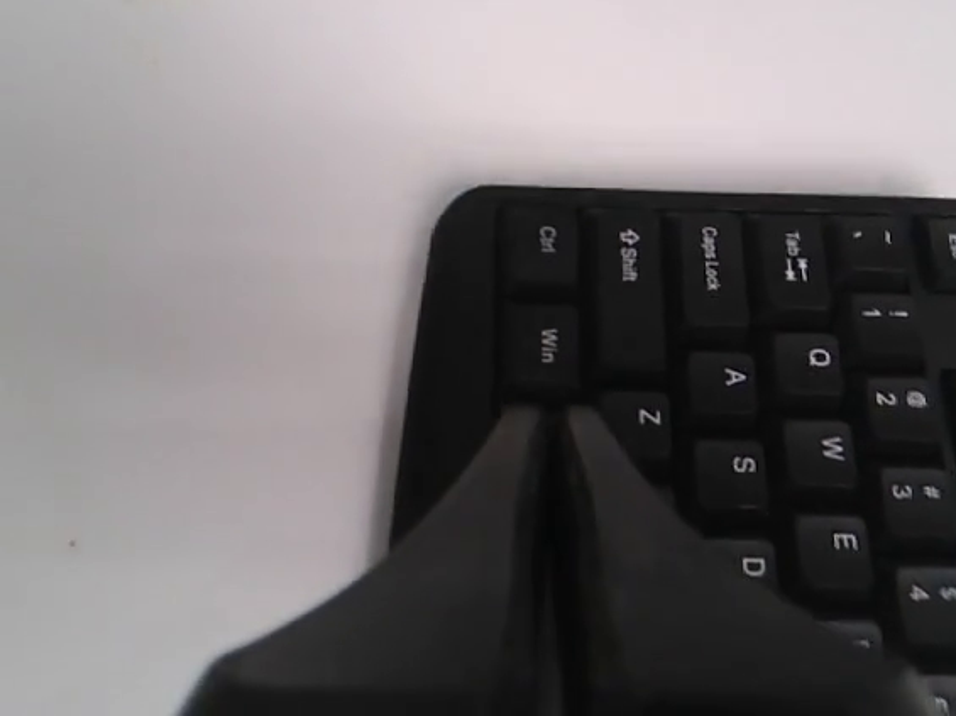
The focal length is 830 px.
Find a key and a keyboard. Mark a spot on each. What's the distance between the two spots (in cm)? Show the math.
Key: pixel (630, 325), depth: about 18.2 cm
Keyboard: pixel (821, 369), depth: about 18.1 cm
Offset across the image: about 4.2 cm
Depth offset = 18.2 - 18.1 = 0.1 cm
Total distance = sqrt(offset across the image^2 + depth offset^2) = sqrt(4.2^2 + 0.1^2) = 4.2 cm
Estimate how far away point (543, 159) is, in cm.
21.9
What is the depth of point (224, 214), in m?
0.204
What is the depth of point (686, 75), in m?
0.233
